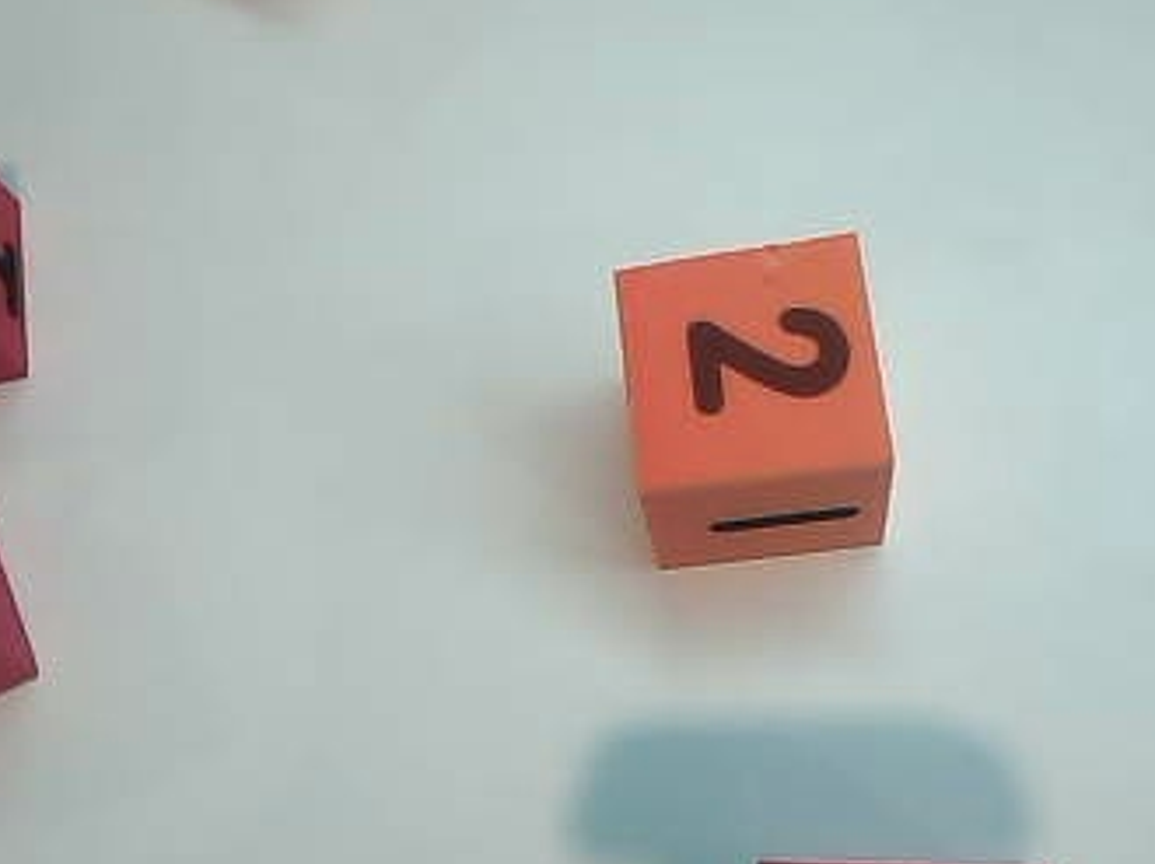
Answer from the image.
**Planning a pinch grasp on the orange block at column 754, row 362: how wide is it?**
~49 mm

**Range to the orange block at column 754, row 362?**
~316 mm

